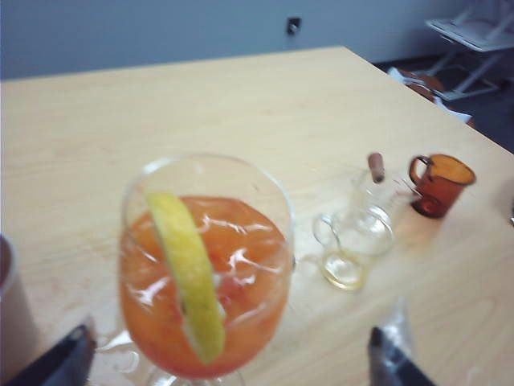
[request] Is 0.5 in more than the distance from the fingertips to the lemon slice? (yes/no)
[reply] no
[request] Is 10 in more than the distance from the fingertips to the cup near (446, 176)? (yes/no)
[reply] no
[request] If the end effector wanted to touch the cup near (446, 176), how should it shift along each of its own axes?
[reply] right by 8.9 in / down by 4.6 in / forward by 13.1 in
